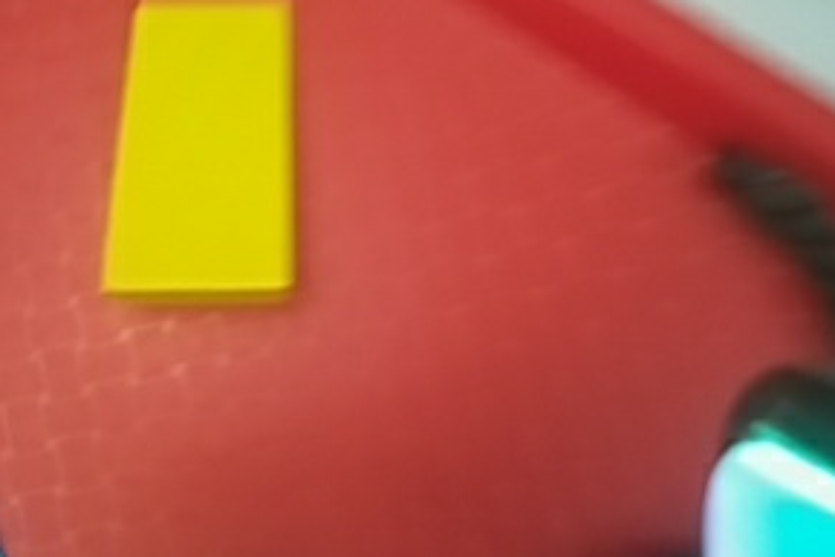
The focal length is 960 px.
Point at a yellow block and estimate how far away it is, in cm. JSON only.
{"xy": [203, 197], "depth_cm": 16.7}
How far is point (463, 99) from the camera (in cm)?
18.9
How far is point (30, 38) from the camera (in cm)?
18.4
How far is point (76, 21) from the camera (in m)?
0.185
